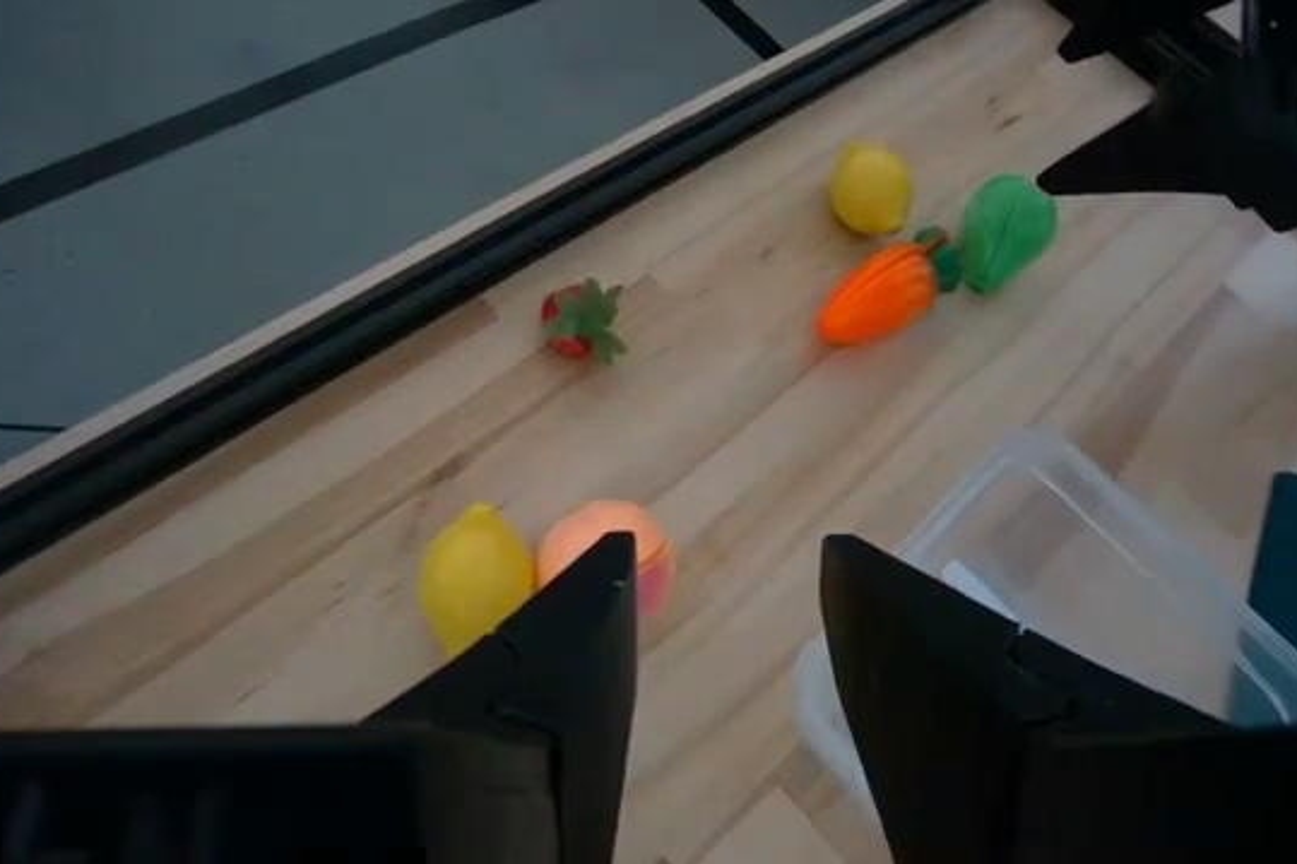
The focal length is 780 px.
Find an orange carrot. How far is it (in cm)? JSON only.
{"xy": [884, 297], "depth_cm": 38.5}
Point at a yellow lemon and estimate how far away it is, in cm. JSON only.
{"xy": [477, 561], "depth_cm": 28.5}
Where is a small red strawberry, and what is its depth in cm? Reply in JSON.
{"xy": [578, 311], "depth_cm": 35.2}
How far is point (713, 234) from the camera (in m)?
0.42
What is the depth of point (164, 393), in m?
0.31
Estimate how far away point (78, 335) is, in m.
1.15
